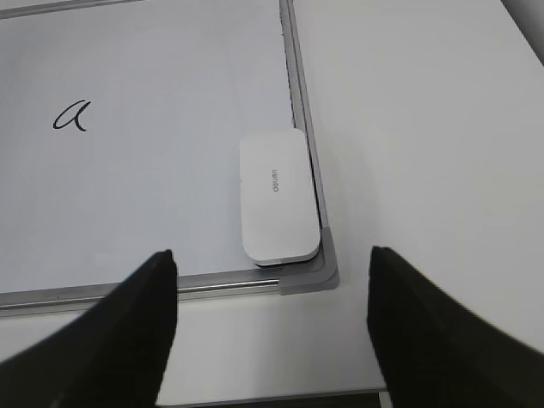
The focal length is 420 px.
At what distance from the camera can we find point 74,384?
0.209 feet

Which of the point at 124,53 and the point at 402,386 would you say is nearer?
the point at 402,386

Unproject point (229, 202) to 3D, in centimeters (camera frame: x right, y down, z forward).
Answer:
(-4.0, -0.2, 38.8)

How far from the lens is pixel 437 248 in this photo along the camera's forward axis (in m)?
0.347

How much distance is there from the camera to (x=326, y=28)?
20.39 inches

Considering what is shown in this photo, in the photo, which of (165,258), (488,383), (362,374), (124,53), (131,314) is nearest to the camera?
(488,383)

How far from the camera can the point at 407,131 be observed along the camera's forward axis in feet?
1.368

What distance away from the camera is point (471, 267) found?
33.5 centimetres

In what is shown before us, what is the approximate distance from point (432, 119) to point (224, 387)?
312mm

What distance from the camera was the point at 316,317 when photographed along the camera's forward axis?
32.6 centimetres

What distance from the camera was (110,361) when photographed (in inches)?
3.00

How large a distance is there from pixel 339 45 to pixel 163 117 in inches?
8.85

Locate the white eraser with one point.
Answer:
(277,194)

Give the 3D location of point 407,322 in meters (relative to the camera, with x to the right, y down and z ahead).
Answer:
(0.029, 0.025, 0.091)

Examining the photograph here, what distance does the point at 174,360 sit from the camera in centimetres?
32.0

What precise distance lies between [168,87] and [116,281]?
0.236 meters

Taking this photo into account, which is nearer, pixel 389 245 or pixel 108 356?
pixel 108 356

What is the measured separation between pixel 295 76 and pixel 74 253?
0.926 feet
